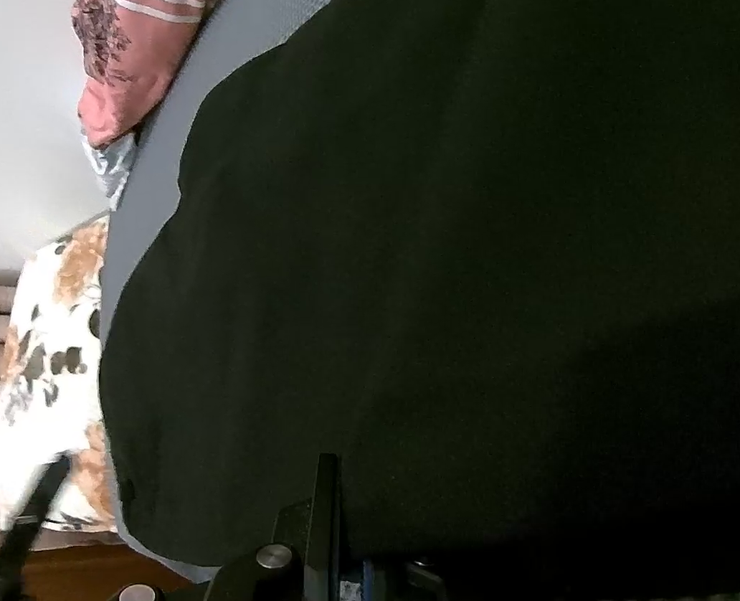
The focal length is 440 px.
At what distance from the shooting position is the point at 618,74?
6.6cm

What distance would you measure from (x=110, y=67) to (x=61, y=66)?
240mm

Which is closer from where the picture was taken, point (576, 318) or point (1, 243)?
point (576, 318)

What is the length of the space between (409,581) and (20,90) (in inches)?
31.41

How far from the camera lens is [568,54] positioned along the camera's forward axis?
0.238 feet

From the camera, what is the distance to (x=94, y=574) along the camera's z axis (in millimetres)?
796

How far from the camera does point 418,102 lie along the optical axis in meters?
0.108

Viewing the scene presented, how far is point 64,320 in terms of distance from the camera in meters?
0.668

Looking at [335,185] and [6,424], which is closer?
[335,185]

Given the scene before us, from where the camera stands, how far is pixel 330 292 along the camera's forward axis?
0.419ft

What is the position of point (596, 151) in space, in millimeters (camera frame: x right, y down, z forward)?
(42, -29, 71)

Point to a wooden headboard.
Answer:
[59, 584]

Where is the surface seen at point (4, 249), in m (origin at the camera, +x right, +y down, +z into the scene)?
(-0.879, -0.157, 0.798)

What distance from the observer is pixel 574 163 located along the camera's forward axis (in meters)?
0.074

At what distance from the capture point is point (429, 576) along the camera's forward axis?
2.52 inches

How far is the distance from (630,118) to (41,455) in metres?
0.859

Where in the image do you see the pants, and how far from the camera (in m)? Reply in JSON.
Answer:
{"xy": [562, 228], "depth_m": 0.076}

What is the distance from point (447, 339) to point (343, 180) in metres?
0.061

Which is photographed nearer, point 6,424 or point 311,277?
point 311,277
